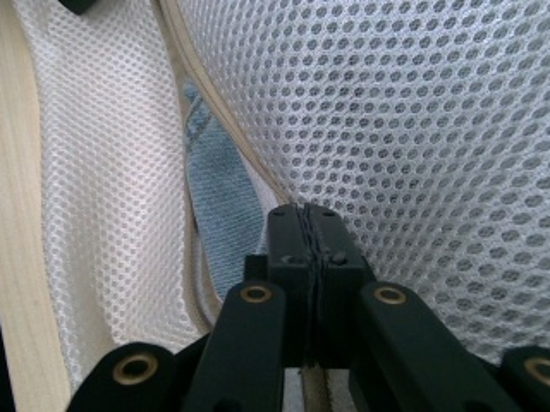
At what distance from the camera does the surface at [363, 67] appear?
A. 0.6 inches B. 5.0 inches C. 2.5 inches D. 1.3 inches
B
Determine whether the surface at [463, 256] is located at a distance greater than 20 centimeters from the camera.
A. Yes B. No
B
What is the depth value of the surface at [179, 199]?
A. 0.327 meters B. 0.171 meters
B
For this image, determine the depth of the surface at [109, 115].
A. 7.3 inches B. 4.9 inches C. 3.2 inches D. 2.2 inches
A
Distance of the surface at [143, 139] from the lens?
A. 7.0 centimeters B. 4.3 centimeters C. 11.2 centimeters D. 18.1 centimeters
D
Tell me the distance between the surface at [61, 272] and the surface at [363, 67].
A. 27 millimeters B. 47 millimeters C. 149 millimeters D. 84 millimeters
C
